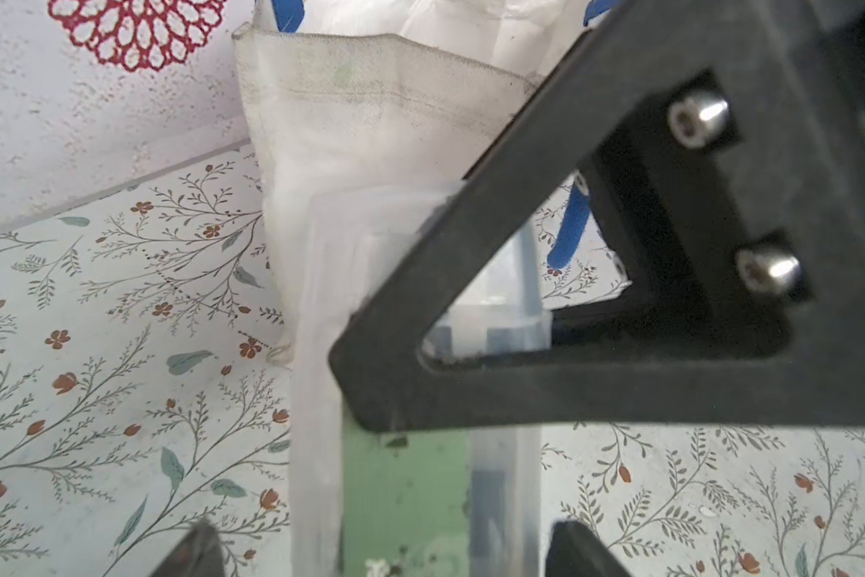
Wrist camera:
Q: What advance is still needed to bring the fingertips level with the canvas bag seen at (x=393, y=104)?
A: 17.5 centimeters.
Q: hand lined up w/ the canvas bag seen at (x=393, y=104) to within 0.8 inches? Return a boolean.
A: False
